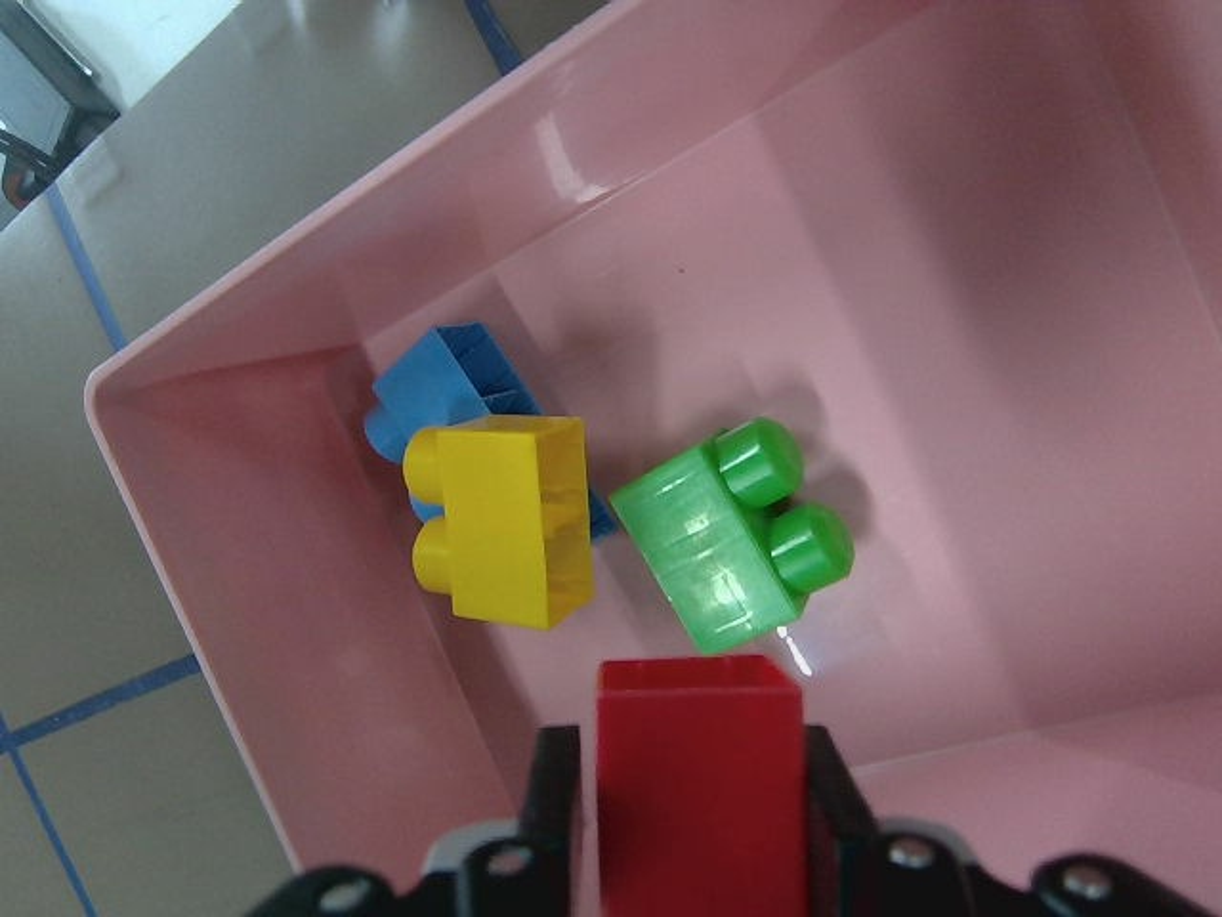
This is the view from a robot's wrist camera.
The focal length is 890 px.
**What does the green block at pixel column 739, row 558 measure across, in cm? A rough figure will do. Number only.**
5

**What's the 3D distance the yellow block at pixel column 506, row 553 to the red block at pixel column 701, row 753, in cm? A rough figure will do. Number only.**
15

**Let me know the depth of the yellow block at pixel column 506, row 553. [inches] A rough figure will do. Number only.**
11

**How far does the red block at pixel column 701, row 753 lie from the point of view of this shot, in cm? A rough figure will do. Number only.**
14

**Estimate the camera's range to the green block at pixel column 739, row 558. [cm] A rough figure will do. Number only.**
28

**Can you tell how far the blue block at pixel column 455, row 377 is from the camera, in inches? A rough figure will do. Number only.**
12

